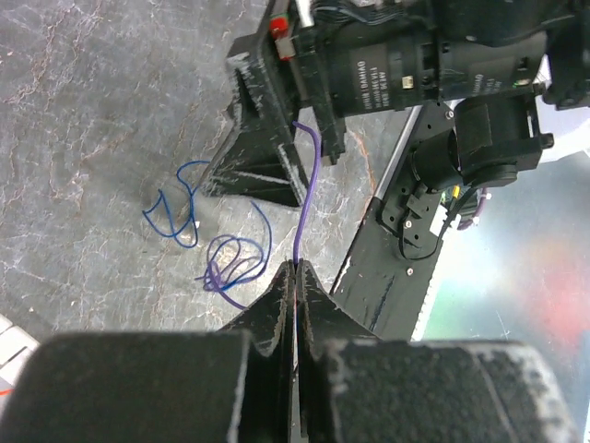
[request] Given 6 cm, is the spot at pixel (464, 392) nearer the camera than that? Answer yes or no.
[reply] yes
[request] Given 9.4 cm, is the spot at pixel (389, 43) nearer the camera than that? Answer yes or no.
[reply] no
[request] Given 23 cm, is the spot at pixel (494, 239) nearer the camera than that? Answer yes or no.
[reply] no
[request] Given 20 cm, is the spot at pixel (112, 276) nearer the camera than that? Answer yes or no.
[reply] no
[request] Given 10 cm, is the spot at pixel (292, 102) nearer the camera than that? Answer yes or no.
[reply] no
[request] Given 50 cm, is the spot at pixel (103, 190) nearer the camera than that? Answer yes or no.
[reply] yes
